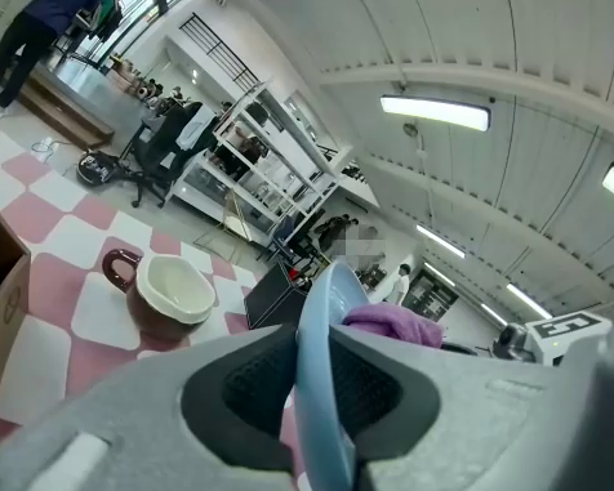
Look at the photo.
(1) Can you tell how far the spot at <243, 277> is from the camera? Use meters. Answer in JSON.
Solution: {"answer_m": 0.46}
(2) What's the depth of the spot at <365, 72> in this frame? Use meters. Answer in JSON.
Solution: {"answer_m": 1.74}
(3) From the camera's viewpoint, is the spot at <213, 326> closer in than the spot at <158, 154>? Answer in JSON.
Solution: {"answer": true}
(4) camera to the spot at <377, 285> distance pls
Use meters. Answer in JSON.
Solution: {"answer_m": 4.74}
(5) I want to know how far the spot at <452, 183> is from the camera. Use meters. Answer in JSON.
Solution: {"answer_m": 2.46}
(6) How far back from the lens is the spot at <181, 286>? Use meters. Answer in JSON.
Solution: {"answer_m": 0.23}
(7) Judging from the image, how far is the spot at <365, 72> from the spot at <181, 286>? Use meters. Answer in JSON.
Solution: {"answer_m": 2.70}
